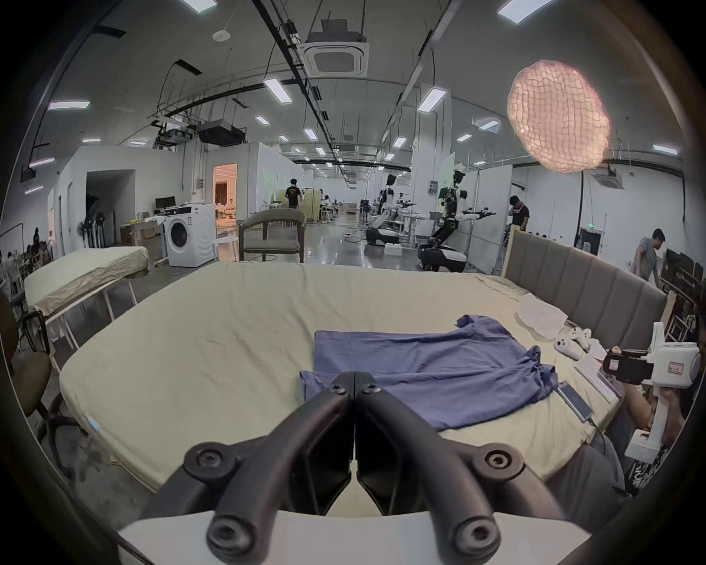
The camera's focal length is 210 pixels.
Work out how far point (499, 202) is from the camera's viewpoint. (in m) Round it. 2.48 meters, roughly.
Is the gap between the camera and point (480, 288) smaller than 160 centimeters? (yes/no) yes
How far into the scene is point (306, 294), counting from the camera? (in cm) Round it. Depth: 81 centimeters.
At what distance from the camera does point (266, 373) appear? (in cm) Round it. Estimated at 41 centimeters.
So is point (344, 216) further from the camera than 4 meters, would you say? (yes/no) yes
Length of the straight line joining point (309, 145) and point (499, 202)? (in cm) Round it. Roughly 760 centimeters.
